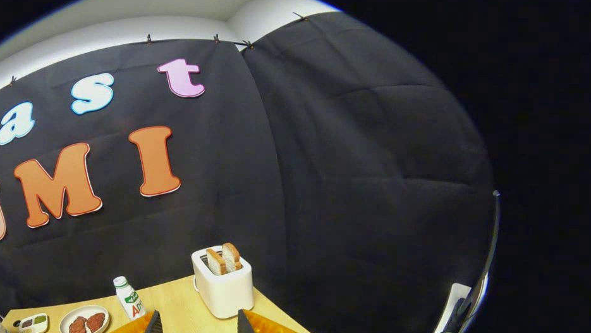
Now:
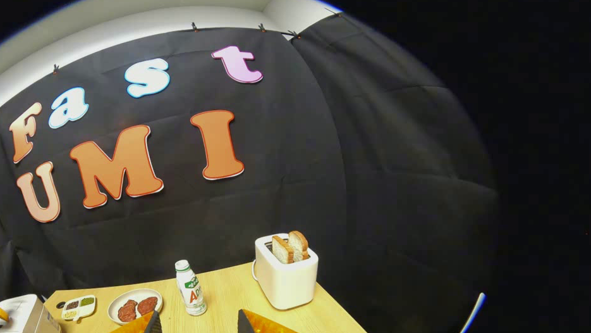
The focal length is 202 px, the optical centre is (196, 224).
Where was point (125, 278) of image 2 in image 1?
[72, 296]
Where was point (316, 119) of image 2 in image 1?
[255, 132]
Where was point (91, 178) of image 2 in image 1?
[34, 197]
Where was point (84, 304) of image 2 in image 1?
[37, 322]
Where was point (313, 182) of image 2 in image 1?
[250, 194]
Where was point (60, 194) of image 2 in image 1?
[6, 213]
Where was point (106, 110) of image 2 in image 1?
[50, 127]
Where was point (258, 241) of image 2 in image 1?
[194, 255]
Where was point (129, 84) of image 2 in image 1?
[74, 100]
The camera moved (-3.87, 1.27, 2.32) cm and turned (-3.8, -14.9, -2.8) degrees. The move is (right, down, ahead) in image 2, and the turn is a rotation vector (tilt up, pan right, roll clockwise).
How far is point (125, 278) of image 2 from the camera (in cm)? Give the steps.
In image 1: (72, 296)
Lens distortion: too large to triangulate
Depth by eye ≈ 87.1 cm
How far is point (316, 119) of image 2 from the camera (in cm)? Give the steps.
In image 1: (255, 132)
Lens distortion: too large to triangulate
Depth by eye ≈ 64.5 cm
